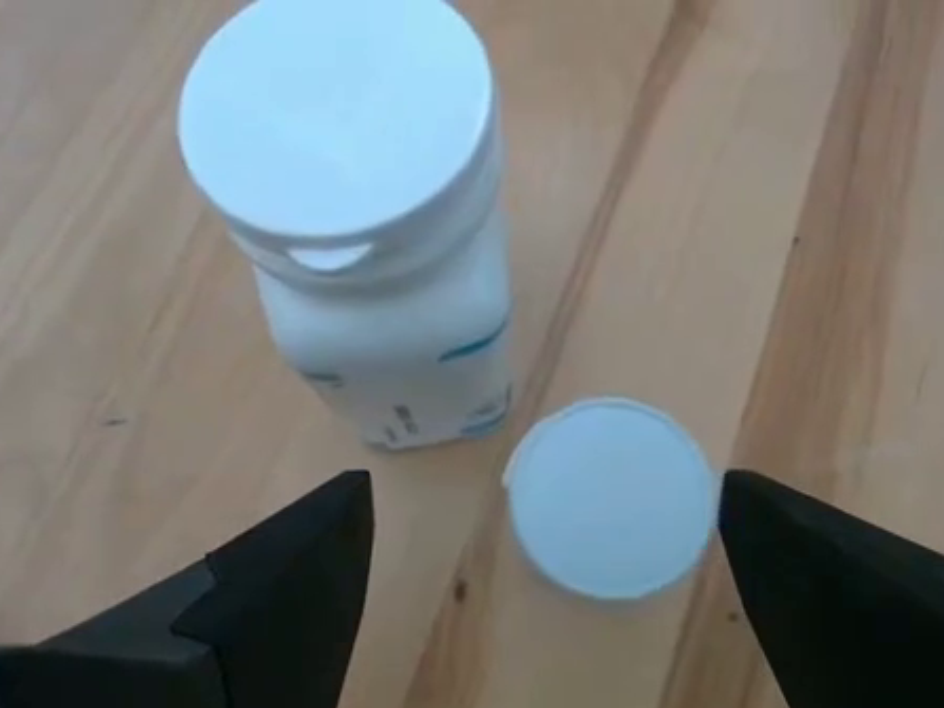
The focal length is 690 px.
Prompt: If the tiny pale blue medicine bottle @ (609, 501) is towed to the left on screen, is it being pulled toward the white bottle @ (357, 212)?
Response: yes

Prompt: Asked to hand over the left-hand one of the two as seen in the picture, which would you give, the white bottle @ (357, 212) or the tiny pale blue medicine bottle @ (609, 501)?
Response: the white bottle

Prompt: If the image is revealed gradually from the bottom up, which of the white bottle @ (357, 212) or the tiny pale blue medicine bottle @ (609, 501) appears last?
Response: the white bottle

